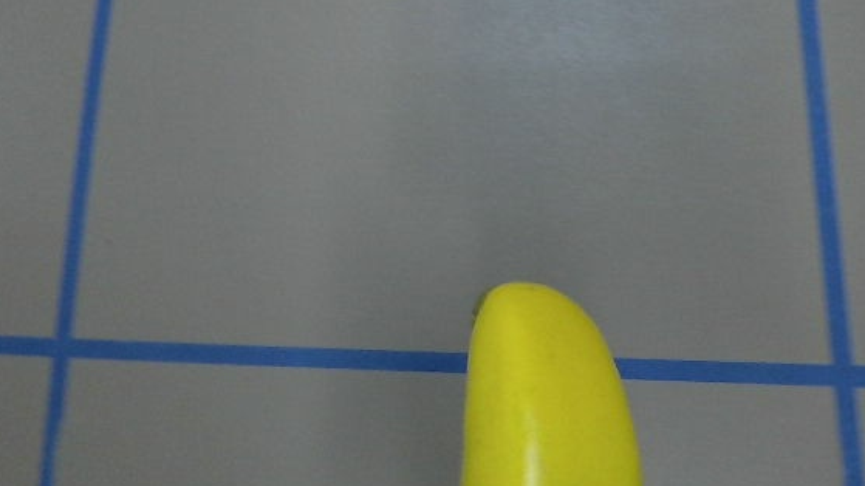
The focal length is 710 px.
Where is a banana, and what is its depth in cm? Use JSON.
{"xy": [551, 449], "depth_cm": 14.2}
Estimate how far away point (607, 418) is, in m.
0.150
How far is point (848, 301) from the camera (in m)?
0.347
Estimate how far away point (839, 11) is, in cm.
37.6
